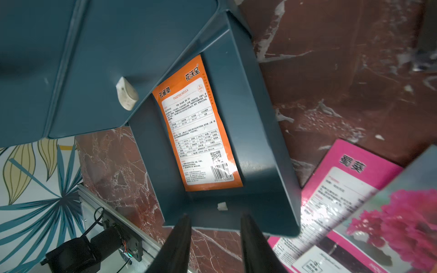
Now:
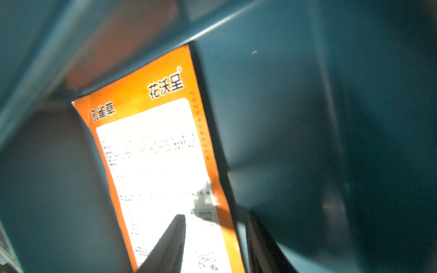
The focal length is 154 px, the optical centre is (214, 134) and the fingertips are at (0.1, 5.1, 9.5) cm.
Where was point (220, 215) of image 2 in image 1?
[220, 131]
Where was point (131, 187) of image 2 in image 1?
[178, 129]
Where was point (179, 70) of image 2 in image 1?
[197, 65]
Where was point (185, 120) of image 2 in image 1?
[201, 87]
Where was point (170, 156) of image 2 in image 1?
[196, 107]
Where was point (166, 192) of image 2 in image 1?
[194, 127]
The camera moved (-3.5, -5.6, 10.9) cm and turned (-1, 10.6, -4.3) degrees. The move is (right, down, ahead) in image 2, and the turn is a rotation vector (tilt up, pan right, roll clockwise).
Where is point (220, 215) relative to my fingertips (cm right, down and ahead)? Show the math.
Same point in image 1: (220, 131)
Lens distortion: small
Corrected for the turn = (220, 131) rotated by (1, -10.6, 4.3) degrees = (192, 128)
Shift in y = 128 − 215 = -87 px
Pixels from centre = 128 − 134 = -6 px
Depth = (focal length × move down − pixels from centre × move ahead) ÷ shift = (154 × (-5.6) − (-6) × 10.9) ÷ (-87) = (-862.4 − (-65.4)) ÷ (-87) = -797 ÷ (-87) = 9.2 cm
Right of the camera ≈ 0.4 cm
Down from the camera ≈ 4.5 cm
Offset = (right, down, depth) − fingertips = (0.4, 4.5, 9.2) − (0.1, 5.1, 9.5) = (0.3, -0.6, -0.3) cm
Between the fingers? yes
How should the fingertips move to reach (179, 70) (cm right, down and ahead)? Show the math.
Same point in image 1: (197, 65)
Lens distortion: small, but non-square pixels can throw off triangulation
Depth ≈ 8.8 cm
Right of the camera ≈ -2.0 cm
Down from the camera ≈ -3.4 cm
Offset = (right, down, depth) − fingertips = (-2.0, -3.4, 8.8) − (0.1, 5.1, 9.5) = (-2.1, -8.5, -0.7) cm
Between the fingers? no
